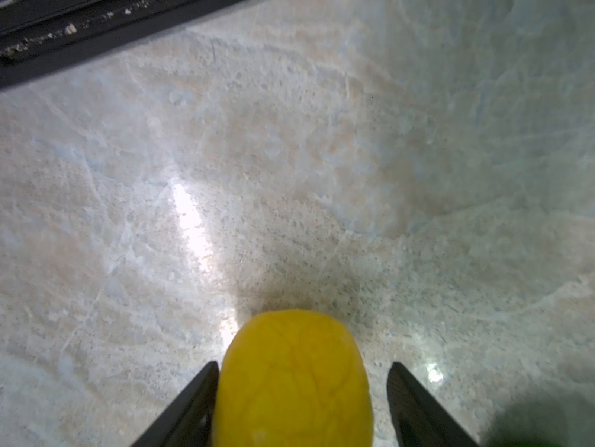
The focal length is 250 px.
By my estimate, pixel <509, 221> is 10.0cm from the camera.
The estimated depth of the small lemon at <291, 379> from the camera is 6.9cm.
Checking pixel <579, 389> against pixel <388, 91>, the one with less depth is pixel <388, 91>.
The distance from the camera to pixel <472, 365> comes out to 11.4cm.
Seen from the camera, pixel <86, 205> lies at a depth of 10.4cm.
Measured from the camera, pixel <458, 119> is 9.4cm away.
